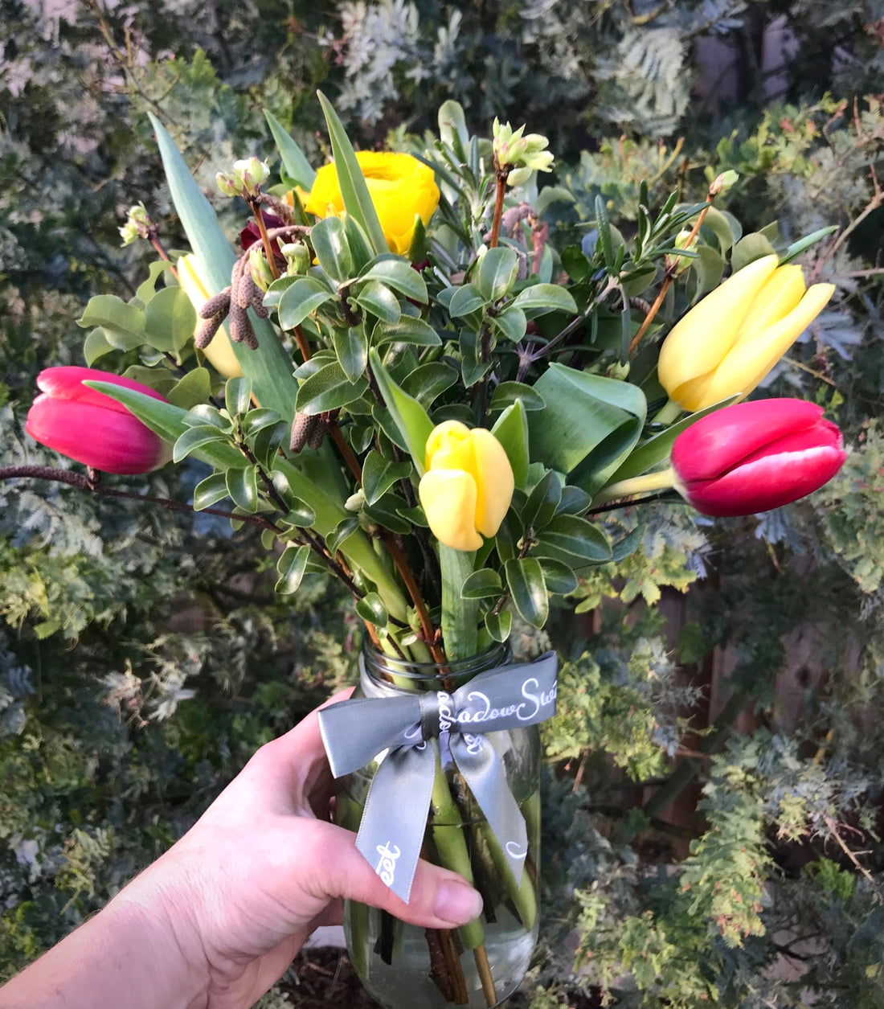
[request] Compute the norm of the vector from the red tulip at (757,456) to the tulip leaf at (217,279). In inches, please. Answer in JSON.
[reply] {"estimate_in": 8.9}
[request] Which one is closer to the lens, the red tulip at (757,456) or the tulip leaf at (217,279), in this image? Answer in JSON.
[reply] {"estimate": "red tulip"}
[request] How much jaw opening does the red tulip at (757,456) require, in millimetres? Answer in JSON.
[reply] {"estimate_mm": 38}
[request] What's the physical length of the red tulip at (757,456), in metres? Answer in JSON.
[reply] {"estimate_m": 0.060}
